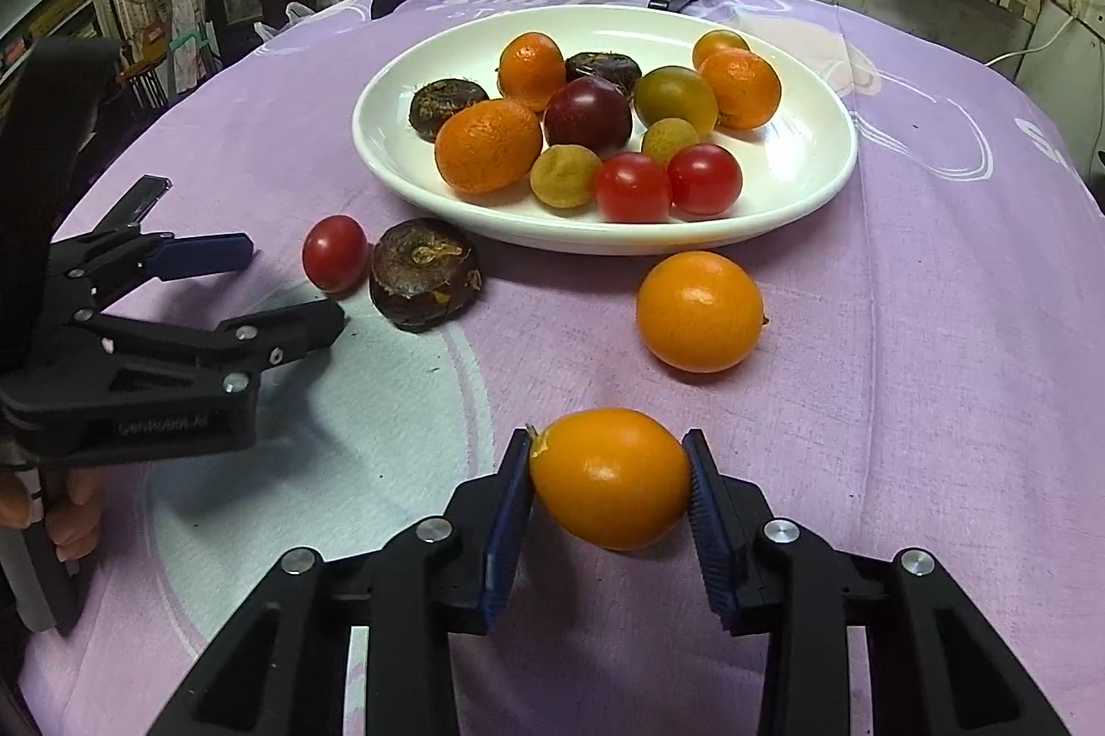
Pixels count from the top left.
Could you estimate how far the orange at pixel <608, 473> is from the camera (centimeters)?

9.7

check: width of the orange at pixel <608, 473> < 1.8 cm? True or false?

false

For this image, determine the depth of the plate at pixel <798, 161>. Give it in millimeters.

211

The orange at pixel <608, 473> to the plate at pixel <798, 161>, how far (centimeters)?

18.7

